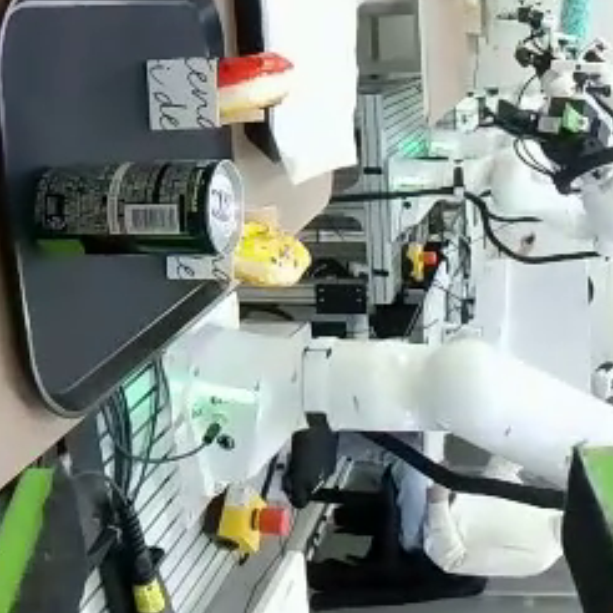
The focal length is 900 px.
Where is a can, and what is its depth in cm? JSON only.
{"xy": [165, 208], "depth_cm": 47.1}
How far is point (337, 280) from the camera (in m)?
2.885
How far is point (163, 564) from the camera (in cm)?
101.0
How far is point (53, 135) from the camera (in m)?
0.517
